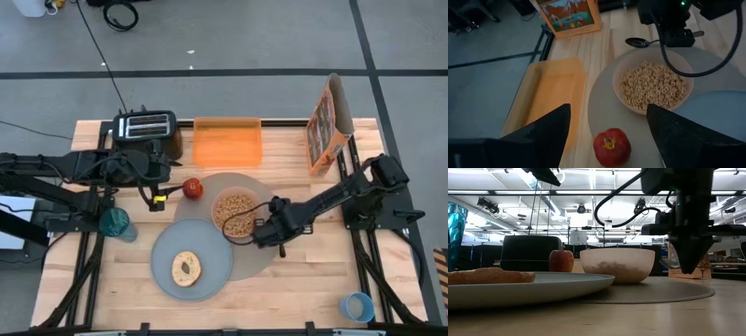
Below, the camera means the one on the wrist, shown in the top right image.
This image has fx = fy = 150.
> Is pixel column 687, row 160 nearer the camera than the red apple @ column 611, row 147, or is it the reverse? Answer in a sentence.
The closer one is pixel column 687, row 160.
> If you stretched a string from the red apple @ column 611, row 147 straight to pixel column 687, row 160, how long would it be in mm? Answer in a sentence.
I get 215 millimetres.
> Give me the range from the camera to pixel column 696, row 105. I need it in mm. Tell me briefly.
Estimated at 330 millimetres.
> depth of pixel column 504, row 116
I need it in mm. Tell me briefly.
About 1628 millimetres from the camera.
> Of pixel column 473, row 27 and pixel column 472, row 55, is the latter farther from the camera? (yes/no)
No
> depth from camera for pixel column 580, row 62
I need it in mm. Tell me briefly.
Maybe 458 millimetres.
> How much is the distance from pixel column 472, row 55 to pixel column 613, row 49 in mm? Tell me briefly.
3058 millimetres
